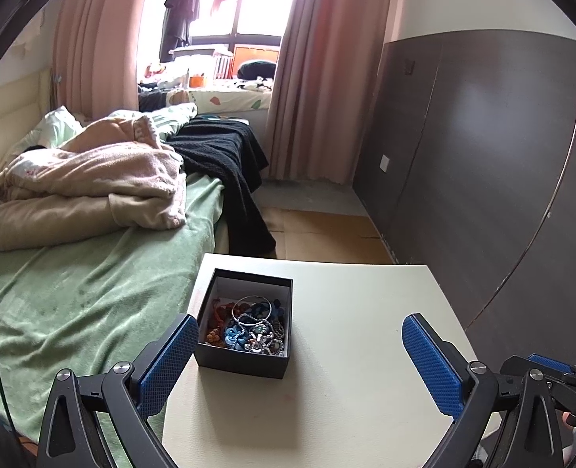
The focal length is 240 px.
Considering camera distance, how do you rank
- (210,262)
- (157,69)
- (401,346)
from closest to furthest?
(401,346), (210,262), (157,69)

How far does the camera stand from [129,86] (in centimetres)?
118.9

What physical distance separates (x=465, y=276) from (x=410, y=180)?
0.55 meters

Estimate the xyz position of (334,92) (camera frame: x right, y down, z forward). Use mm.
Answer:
(285, -898, 1343)

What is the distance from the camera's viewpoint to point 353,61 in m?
1.21

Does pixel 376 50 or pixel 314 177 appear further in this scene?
pixel 314 177

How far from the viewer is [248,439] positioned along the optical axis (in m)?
0.18

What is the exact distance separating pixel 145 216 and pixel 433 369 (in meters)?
0.48

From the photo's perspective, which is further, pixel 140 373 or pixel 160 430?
pixel 160 430

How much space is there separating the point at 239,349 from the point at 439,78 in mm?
1194

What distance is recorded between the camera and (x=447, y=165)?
0.77 m

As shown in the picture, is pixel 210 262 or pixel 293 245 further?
pixel 293 245

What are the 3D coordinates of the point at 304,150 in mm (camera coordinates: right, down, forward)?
(105, -563, 1574)

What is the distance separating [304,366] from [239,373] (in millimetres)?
77

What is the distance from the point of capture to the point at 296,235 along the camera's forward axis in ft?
4.04

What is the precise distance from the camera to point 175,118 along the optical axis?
38.85 inches

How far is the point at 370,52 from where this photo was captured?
1.16 m

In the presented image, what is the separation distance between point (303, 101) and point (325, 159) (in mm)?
440

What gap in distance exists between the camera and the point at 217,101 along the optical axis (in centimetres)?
142.7

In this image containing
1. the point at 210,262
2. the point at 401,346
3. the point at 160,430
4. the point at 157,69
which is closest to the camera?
the point at 160,430

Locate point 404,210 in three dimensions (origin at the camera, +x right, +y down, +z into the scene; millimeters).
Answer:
(562, -119, 1080)

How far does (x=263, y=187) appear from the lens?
1.62m

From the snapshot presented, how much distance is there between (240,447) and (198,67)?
251.6cm
